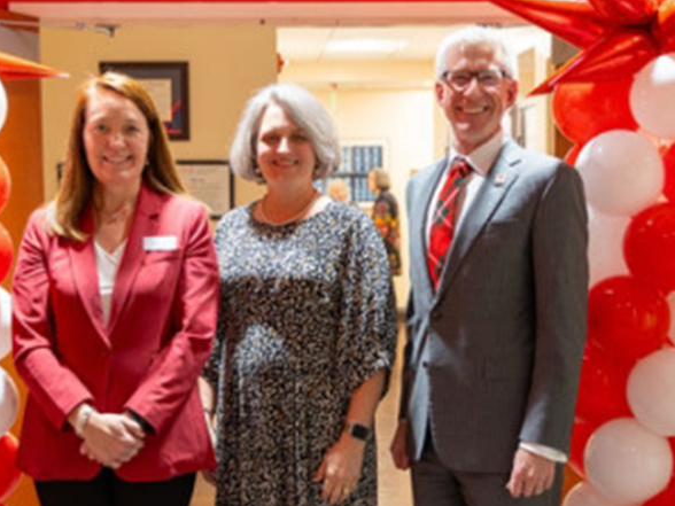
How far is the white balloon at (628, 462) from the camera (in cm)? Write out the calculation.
Edge pixels: (584, 462), (672, 462)
True size ≈ 21.2 cm
Size in pixels = 672 - 584 = 88 px
Focal length ≈ 890 px
Depth = focal length · true size / size in pixels = 890 · 21.2 / 88 = 214.4 cm
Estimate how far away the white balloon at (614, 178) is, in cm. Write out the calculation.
Edge pixels: (575, 167), (663, 167)
True size ≈ 21.2 cm
Size in pixels = 663 - 575 = 88 px
Depth = focal length · true size / size in pixels = 890 · 21.2 / 88 = 214.4 cm
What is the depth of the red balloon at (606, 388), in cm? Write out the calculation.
Edge pixels: (593, 344), (593, 424)
True size ≈ 19.4 cm
Size in pixels = 424 - 344 = 80 px
Depth = focal length · true size / size in pixels = 890 · 19.4 / 80 = 215.8 cm
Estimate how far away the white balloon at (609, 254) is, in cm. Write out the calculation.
Edge pixels: (595, 212), (593, 286)
True size ≈ 18.3 cm
Size in pixels = √((595 - 593)² + (286 - 212)²) = 74 px
Depth = focal length · true size / size in pixels = 890 · 18.3 / 74 = 220.1 cm
